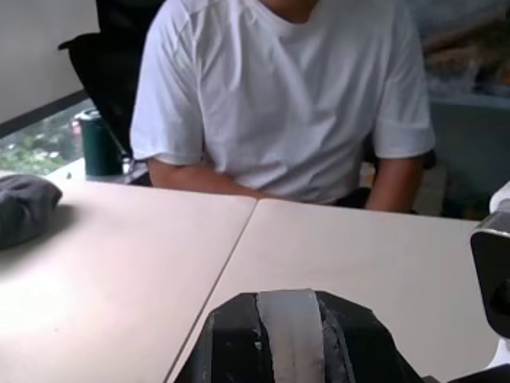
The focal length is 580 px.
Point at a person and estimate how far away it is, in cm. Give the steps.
Location: (284, 64)
Edges: (145, 43), (425, 71)
Apparent size = √((425 - 145)² + (71 - 43)²) = 281 px
True size ≈ 44.3 cm
Depth = focal length · true size / apparent size = 580 · 44.3 / 281 = 91.4 cm
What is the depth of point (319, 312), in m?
0.087
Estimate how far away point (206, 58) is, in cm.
87.9
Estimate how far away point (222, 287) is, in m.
0.527
